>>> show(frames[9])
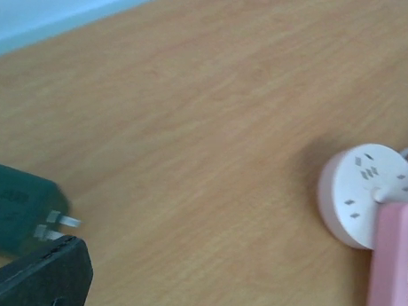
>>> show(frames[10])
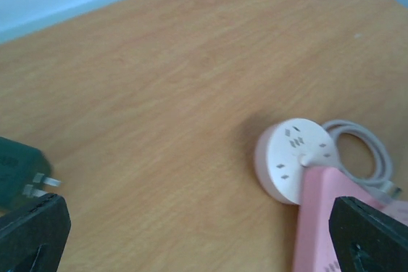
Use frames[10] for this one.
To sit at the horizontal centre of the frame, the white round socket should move left.
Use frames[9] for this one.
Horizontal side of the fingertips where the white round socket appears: right
